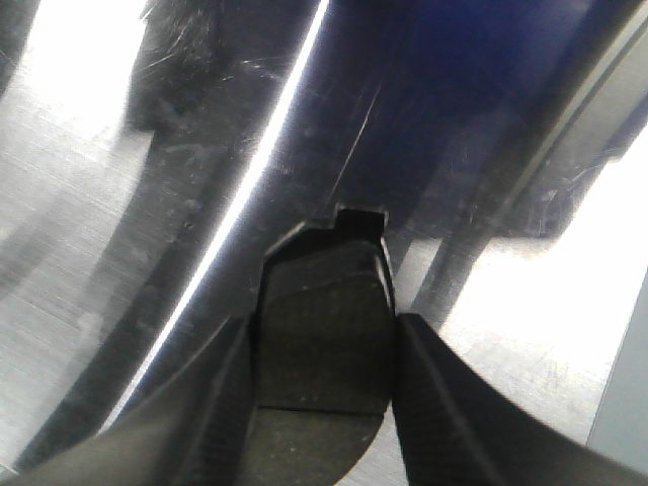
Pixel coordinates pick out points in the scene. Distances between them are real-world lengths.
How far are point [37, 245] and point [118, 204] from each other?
Best guess: 2.2 inches.
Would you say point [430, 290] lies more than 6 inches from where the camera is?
Yep
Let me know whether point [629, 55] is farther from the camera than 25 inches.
Nope
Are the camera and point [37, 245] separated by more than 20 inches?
Nope
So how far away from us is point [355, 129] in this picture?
About 13.6 inches.
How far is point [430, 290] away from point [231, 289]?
About 5.0 inches apart.
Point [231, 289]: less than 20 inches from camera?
Yep
